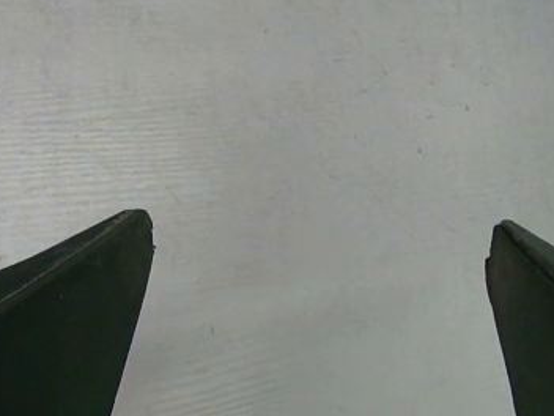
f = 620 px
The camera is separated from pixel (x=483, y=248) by 33.0 centimetres.
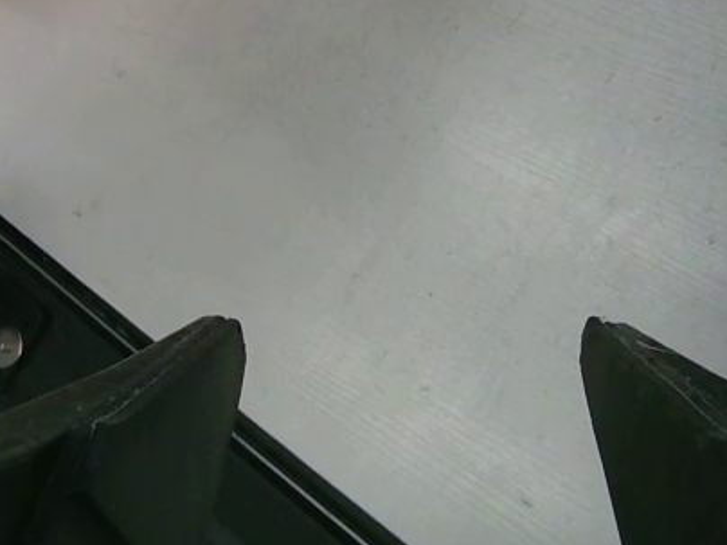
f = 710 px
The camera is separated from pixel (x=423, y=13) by 43.1 centimetres.
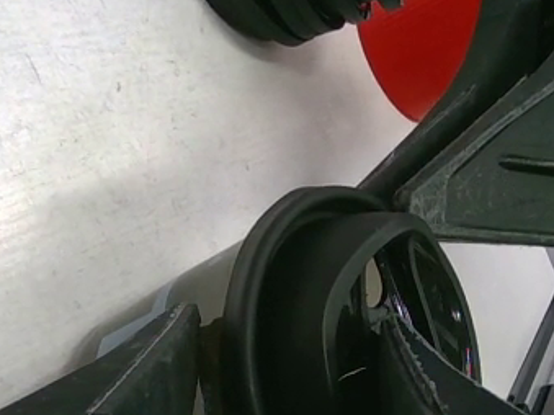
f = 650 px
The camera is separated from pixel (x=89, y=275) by 21.9 centimetres.
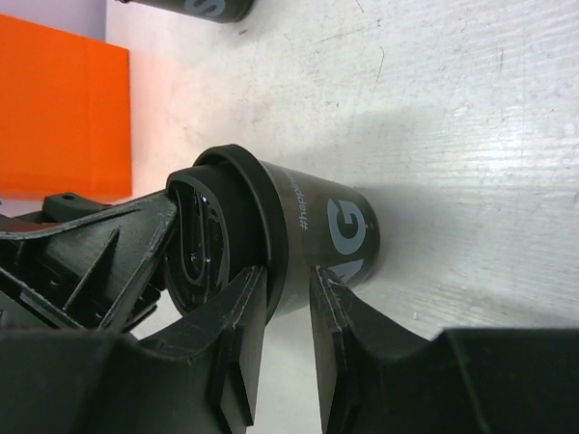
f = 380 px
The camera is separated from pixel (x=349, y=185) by 23.8 centimetres.
